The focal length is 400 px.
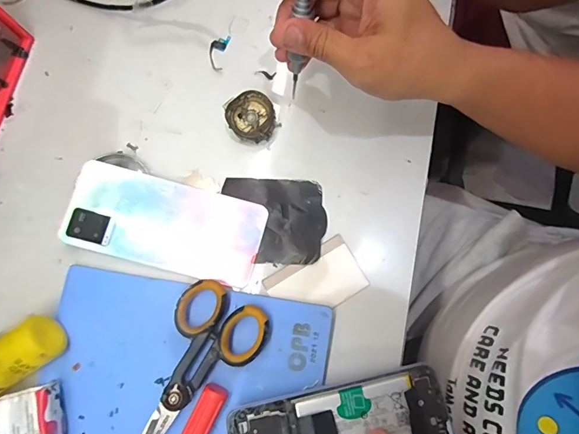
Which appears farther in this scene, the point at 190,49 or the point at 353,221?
the point at 190,49

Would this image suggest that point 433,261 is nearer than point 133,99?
No

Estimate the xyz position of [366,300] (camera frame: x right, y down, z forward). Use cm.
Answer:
(6.5, 7.0, 33.0)

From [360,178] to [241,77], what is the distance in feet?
0.48

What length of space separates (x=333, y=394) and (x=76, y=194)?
265 mm

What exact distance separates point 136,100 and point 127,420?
0.27 meters

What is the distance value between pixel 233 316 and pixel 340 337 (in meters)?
0.09

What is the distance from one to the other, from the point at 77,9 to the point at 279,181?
0.858ft

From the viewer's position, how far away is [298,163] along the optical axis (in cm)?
35.6

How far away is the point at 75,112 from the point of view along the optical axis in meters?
0.38

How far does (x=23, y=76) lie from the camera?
15.25 inches

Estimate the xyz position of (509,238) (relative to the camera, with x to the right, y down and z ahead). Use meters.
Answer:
(0.265, 0.026, 0.461)

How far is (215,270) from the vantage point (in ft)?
1.12

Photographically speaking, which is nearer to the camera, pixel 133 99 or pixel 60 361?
pixel 60 361

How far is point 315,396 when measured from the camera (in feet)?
0.97

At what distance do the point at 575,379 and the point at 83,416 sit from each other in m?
0.36

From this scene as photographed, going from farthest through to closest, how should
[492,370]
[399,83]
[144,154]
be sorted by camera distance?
[144,154], [492,370], [399,83]

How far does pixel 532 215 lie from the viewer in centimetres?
61.9

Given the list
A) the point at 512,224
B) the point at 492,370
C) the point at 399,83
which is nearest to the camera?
the point at 399,83

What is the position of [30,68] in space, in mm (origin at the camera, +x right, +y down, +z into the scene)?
(-240, -139, 386)

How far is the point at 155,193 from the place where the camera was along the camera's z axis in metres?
0.35

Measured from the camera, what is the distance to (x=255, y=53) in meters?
0.38

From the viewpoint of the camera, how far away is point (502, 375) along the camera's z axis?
29.7 centimetres
